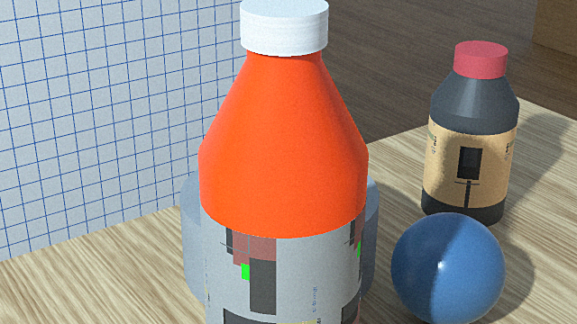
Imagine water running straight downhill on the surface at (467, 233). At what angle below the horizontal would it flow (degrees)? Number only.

22

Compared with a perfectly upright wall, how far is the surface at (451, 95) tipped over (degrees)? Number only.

32

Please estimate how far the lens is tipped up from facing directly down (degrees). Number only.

63

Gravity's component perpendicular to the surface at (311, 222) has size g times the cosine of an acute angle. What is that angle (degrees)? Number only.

90

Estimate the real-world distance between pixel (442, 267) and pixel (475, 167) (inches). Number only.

4.4

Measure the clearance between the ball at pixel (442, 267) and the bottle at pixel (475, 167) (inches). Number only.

2.4

